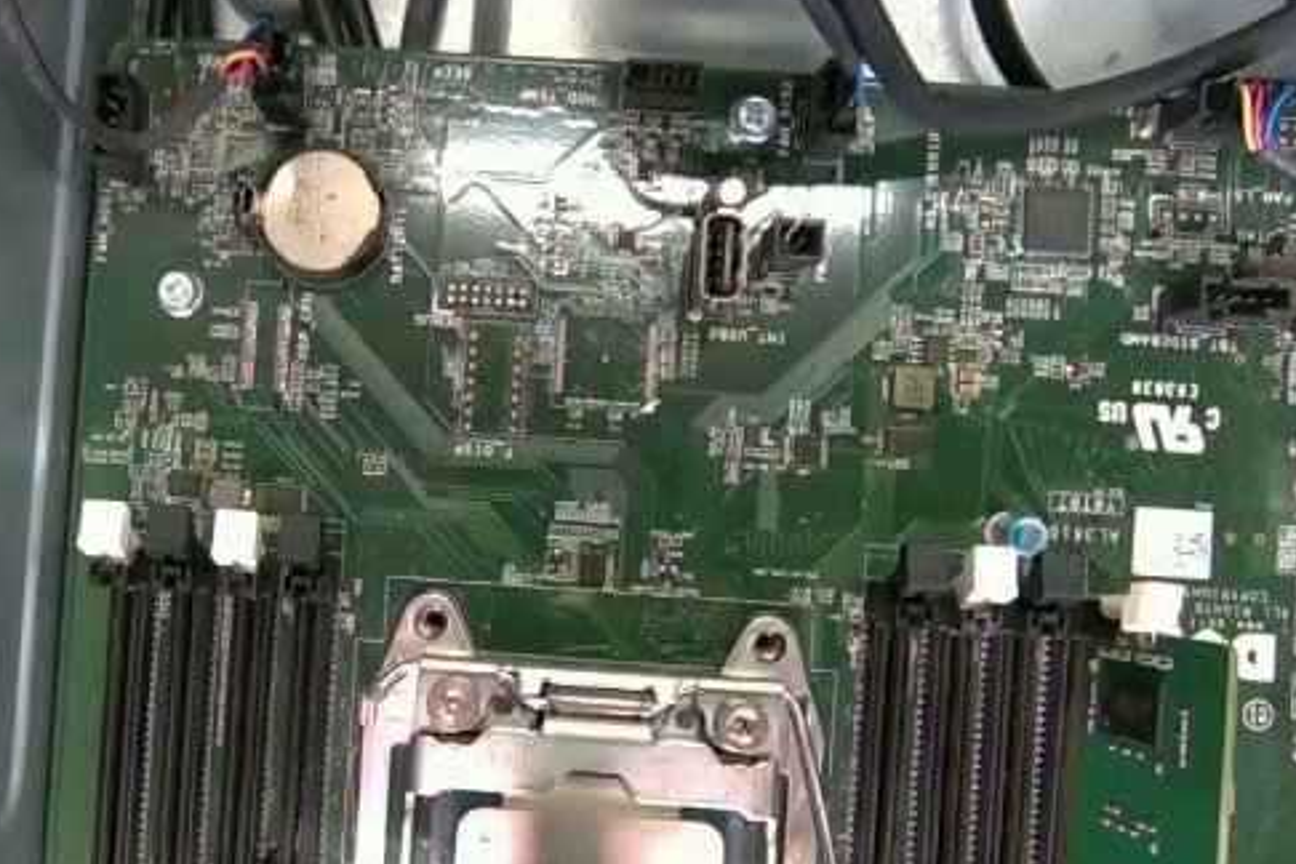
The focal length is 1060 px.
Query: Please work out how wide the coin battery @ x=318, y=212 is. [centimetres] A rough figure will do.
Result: 2 cm
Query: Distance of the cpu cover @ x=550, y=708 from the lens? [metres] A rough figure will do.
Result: 0.17 m
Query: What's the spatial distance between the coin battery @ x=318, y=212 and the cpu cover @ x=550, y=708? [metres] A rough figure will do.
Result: 0.09 m
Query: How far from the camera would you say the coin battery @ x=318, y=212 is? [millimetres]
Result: 172 mm
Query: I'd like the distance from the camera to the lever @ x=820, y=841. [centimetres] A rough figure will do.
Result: 17 cm
